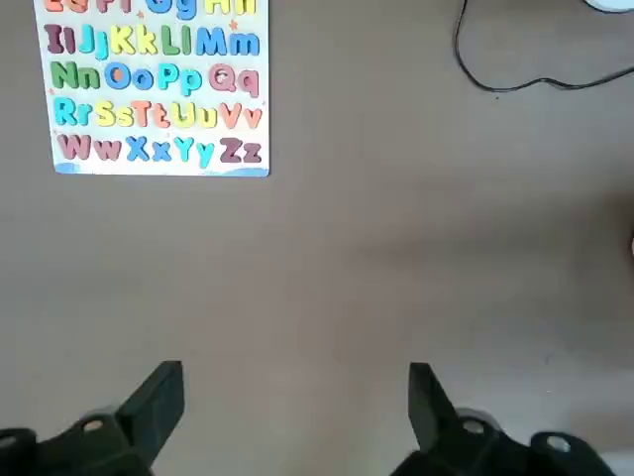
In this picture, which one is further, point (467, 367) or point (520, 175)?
point (467, 367)

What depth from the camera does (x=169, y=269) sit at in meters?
0.564

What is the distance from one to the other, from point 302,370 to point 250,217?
0.251 metres

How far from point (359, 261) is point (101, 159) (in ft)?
1.265

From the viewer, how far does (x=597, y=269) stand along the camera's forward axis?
0.553 m

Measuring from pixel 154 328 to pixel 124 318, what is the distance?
0.155 feet

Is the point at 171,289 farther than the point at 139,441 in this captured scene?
Yes

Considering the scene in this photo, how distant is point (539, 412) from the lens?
60.9cm

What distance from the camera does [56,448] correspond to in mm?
96

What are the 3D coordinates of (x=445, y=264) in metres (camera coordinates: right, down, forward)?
(0.183, 0.030, 0.555)

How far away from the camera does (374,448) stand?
63.0 cm

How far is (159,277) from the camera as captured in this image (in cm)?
56.7

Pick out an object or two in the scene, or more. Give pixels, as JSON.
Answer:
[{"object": "black cable", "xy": [503, 89]}]

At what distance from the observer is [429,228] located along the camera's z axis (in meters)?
0.543

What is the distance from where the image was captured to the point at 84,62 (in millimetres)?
500

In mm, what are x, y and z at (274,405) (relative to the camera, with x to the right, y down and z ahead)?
(-70, 259, 614)

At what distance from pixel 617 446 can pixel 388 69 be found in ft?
2.270

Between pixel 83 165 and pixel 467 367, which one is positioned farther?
pixel 467 367
